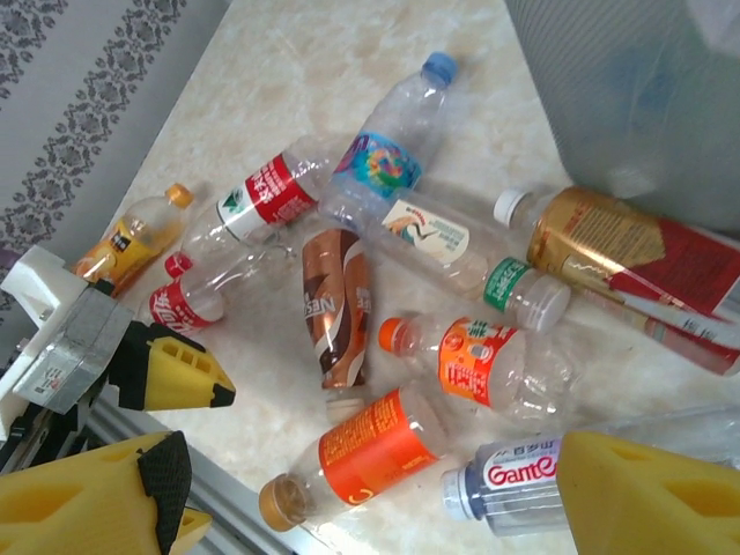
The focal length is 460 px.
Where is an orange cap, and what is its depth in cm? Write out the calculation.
Position in the image: (386, 334)
Edge pixels: (383, 348), (395, 318)
Size in the image = sqrt((395 - 383)**2 + (348 - 318)**2) = 32 px
Real size ~ 2.7 cm
Depth = focal length * real size / size in the image = 460 * 2.7 / 32 = 38.8 cm
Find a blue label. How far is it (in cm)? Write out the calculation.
Position in the image: (376, 162)
Edge pixels: (348, 149), (415, 182)
Size in the image = sqrt((415 - 348)**2 + (182 - 149)**2) = 75 px
Real size ~ 6.6 cm
Depth = focal length * real size / size in the image = 460 * 6.6 / 75 = 40.5 cm
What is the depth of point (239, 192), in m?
0.471
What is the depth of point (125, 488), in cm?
7.1
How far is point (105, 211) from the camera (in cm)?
75.2
